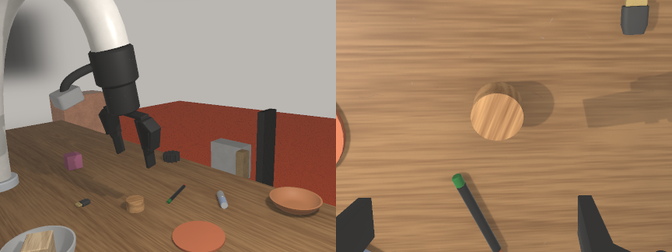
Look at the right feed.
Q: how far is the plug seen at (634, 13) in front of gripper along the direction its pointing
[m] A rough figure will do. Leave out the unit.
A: 0.09
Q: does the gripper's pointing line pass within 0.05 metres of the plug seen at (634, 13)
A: no
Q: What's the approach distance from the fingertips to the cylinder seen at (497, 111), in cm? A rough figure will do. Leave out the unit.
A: 8
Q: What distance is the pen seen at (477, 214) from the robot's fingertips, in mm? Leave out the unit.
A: 133
